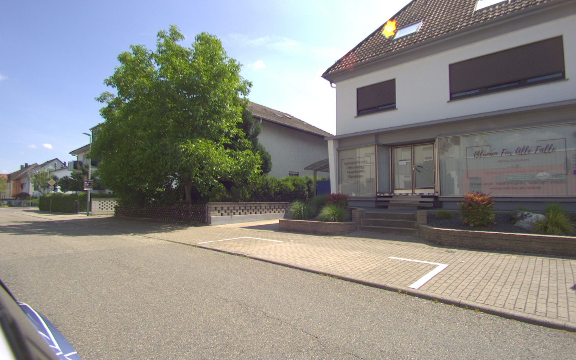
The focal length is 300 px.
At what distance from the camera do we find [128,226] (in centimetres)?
1466

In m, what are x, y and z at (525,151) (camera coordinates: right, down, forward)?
(7.98, -0.88, 9.87)

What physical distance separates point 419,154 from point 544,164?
163 inches

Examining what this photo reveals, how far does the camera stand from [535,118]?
32.2ft

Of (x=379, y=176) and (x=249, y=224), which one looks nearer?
(x=379, y=176)

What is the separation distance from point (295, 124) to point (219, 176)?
34.7 feet

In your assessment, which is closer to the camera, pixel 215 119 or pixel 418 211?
pixel 418 211

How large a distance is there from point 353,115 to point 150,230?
34.9ft

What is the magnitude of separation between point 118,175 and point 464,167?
16.2 meters

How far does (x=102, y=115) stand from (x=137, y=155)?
8000mm

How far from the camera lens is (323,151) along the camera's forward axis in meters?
26.3

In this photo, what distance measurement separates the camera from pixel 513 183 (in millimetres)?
10063

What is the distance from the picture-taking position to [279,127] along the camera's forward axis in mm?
22139

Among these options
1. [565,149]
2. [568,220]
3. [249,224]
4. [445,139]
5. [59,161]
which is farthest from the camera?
[59,161]

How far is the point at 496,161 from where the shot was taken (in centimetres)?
1043

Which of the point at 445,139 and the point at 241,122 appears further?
the point at 241,122

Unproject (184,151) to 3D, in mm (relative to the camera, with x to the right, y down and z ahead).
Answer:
(-4382, -1182, 13311)

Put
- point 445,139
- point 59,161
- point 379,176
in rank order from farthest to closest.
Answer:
point 59,161, point 379,176, point 445,139

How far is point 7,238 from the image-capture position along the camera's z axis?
8953 mm

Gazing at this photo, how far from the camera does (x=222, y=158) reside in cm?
1367

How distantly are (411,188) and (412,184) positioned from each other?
20 cm

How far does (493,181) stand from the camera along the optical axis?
1045cm

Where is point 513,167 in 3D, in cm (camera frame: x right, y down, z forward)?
(777, -37, 1012)
